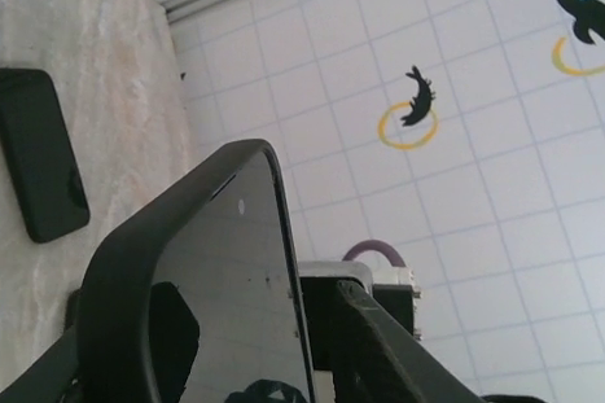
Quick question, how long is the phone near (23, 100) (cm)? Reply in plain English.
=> That's around 14.8cm.
